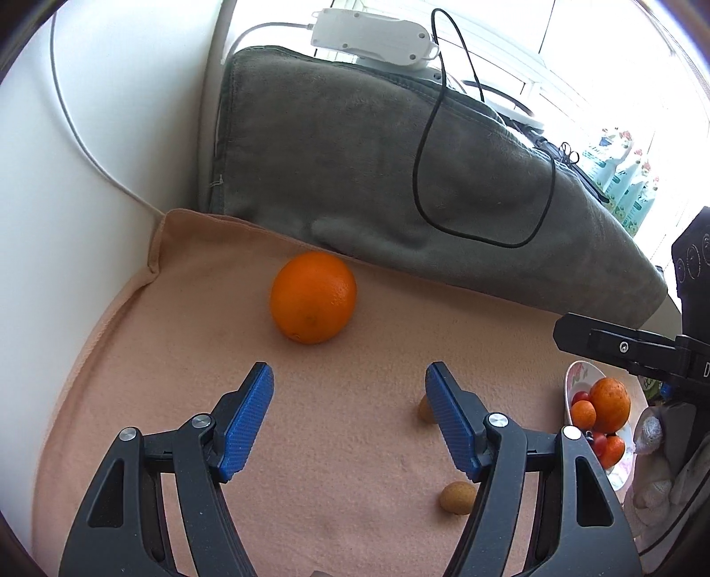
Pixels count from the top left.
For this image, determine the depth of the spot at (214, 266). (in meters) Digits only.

0.230

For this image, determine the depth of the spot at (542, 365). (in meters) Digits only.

0.263

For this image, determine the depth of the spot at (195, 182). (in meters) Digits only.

0.236

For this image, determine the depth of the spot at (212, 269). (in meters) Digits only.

0.227

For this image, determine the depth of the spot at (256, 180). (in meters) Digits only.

0.239

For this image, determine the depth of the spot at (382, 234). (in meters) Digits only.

0.266

